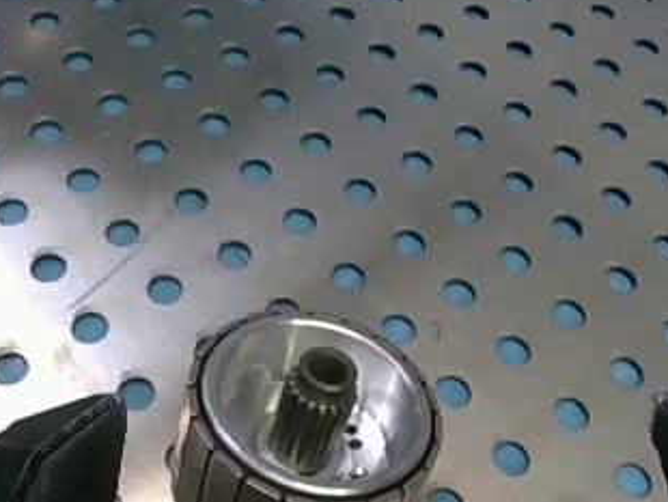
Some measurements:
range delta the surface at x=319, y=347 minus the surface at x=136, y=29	-0.087 metres
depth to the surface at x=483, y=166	0.196 metres
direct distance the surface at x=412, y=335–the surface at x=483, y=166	0.051 metres
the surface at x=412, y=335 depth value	0.164 metres
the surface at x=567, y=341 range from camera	0.169 metres
